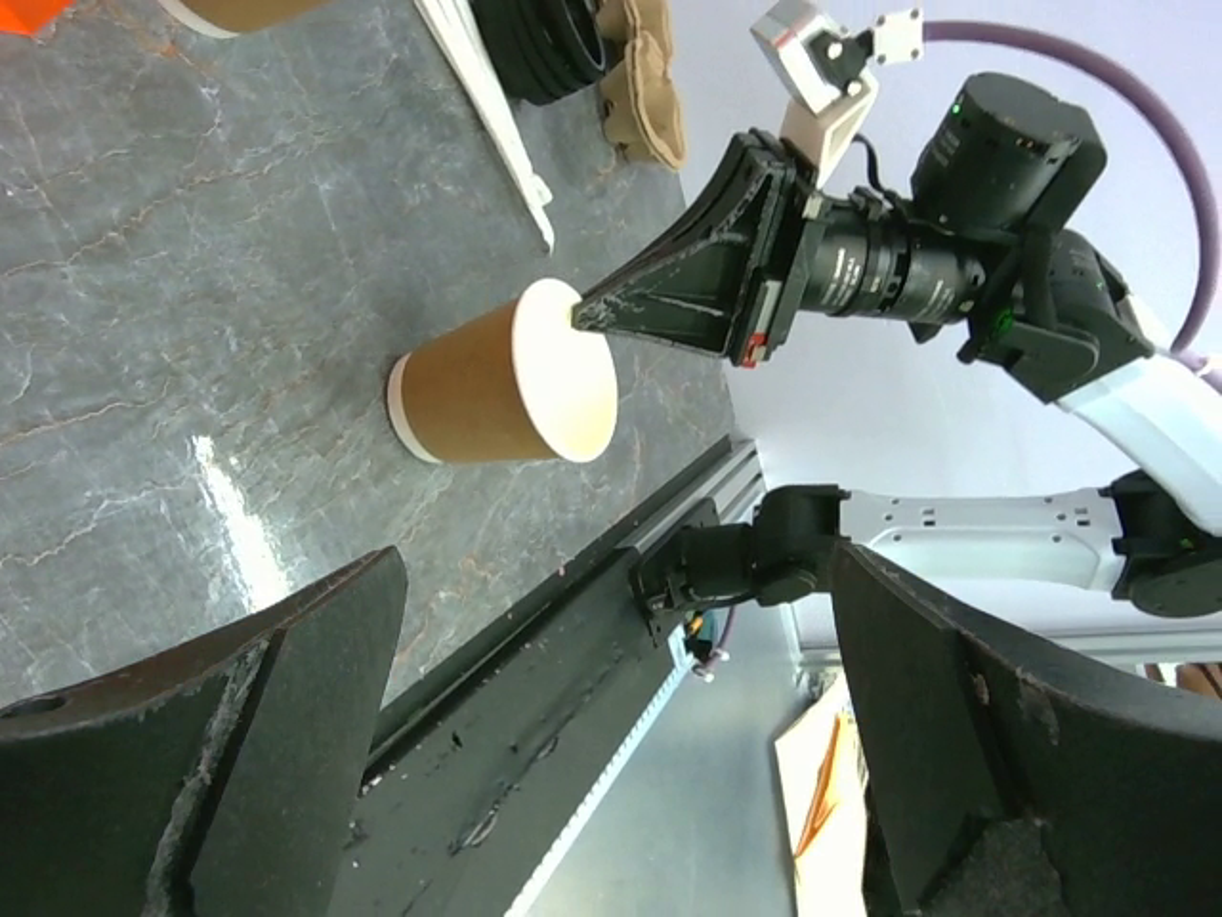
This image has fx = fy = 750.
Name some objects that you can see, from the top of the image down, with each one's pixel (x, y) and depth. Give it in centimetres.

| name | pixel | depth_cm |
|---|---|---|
| black round container | [543, 52] | 49.4 |
| white plastic utensil | [503, 111] | 51.1 |
| brown paper cup | [516, 381] | 32.4 |

